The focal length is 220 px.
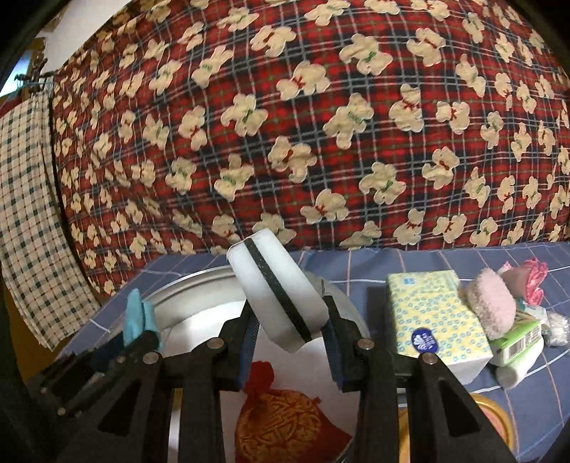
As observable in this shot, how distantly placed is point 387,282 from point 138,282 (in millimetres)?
465

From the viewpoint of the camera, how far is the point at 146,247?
0.527 metres

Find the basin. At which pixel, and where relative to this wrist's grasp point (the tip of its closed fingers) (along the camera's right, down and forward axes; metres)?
(199, 285), offset (-0.119, 0.017, 0.145)

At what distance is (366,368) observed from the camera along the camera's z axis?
0.065 meters

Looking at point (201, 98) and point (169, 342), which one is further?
point (201, 98)

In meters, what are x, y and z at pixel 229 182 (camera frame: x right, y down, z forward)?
(-0.097, -0.106, 0.351)

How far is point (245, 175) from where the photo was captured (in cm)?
33.9

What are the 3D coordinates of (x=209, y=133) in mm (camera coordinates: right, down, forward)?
(-127, -183, 308)

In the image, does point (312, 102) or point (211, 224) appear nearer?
point (312, 102)

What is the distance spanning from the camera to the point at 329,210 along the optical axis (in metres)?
0.348

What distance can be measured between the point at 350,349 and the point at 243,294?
235mm

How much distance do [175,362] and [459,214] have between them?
44.7 cm

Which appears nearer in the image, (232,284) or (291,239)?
(232,284)

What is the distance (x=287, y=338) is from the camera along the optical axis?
8.3 cm

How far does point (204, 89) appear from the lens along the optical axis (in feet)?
0.890

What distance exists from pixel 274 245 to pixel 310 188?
250 mm

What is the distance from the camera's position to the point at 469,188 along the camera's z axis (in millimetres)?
280

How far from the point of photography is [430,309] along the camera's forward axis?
16.6 cm
